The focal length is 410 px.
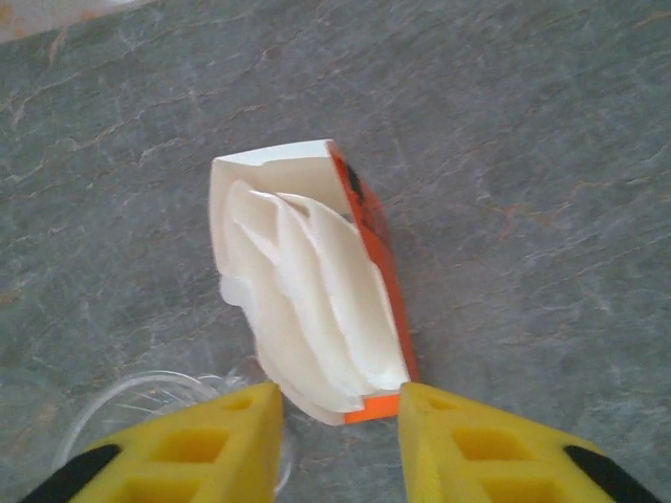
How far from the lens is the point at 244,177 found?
17.5 cm

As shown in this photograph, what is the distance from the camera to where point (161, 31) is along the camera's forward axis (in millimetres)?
360

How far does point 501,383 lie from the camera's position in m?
0.254

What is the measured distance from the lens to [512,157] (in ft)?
0.939

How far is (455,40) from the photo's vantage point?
31.5 centimetres

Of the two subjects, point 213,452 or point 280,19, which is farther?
point 280,19

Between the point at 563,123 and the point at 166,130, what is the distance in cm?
30.4

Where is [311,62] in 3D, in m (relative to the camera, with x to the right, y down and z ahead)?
(-0.022, -0.150, 0.329)

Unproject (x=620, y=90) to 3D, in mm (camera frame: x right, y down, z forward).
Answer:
(198, -111, 286)

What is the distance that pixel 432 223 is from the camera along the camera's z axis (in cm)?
28.4

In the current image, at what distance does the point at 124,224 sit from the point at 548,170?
317 millimetres

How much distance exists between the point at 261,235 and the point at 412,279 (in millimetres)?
136

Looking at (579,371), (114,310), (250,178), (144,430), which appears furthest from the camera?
(114,310)

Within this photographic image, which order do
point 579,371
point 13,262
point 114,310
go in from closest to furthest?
point 579,371 < point 114,310 < point 13,262

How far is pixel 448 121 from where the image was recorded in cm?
30.0

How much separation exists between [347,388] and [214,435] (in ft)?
0.404

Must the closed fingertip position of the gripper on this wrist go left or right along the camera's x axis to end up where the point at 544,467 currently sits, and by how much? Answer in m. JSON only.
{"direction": "right", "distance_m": 0.029}

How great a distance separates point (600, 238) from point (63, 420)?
390mm

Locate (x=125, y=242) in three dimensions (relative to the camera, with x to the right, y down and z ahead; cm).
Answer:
(-16.6, -0.4, 31.6)

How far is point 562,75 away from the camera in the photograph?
295 millimetres

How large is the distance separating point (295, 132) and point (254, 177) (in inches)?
6.04

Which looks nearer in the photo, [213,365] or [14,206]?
[213,365]

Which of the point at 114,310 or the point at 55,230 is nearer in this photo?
the point at 114,310

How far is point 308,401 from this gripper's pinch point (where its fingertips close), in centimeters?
11.3

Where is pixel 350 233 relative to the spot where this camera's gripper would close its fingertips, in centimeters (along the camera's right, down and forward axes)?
(0.4, -4.1, 8.1)

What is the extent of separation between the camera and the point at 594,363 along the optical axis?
249mm

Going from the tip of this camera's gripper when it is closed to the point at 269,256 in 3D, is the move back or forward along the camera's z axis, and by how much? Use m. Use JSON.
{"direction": "forward", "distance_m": 0.078}
